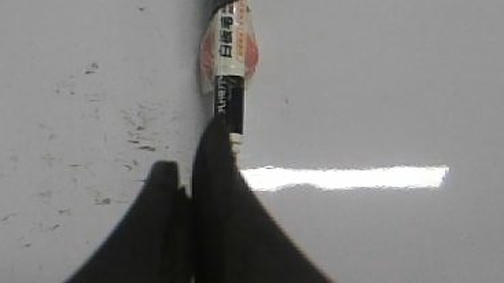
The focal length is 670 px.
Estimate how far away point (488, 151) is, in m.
0.344
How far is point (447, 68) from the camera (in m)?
0.354
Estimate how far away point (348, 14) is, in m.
0.360
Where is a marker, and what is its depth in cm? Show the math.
Location: (228, 50)
Endpoints: (203, 37), (254, 37)
Size in pixels = 254 - 203 = 51 px
Real size: about 2.5 cm
Distance from the camera = focal length * real size / size in pixels = 670 * 2.5 / 51 = 32.8 cm
